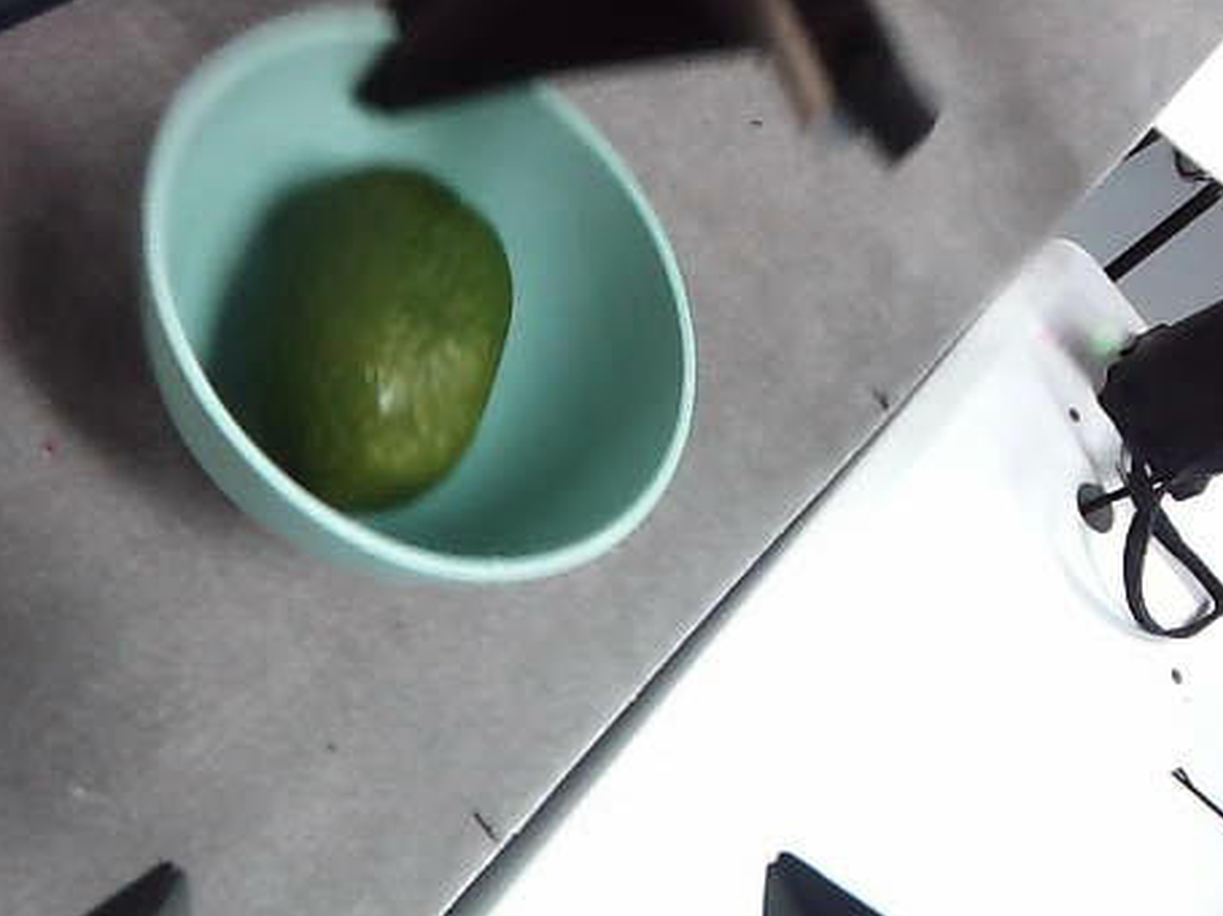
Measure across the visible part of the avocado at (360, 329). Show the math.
True size ≈ 6.4 cm
Edge pixels: (237, 268), (490, 394)
Size in pixels = √((490 − 237)² + (394 − 268)²) = 283 px
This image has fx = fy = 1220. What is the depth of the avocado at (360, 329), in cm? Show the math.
Depth = focal length × true size / size in pixels = 1220 × 6.4 / 283 = 27.6 cm
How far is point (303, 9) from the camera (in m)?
0.35
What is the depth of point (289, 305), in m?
0.27
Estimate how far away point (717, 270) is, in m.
0.41
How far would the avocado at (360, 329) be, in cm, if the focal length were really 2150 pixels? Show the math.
Depth = focal length × true size / size in pixels = 2150 × 6.4 / 283 = 48.6 cm
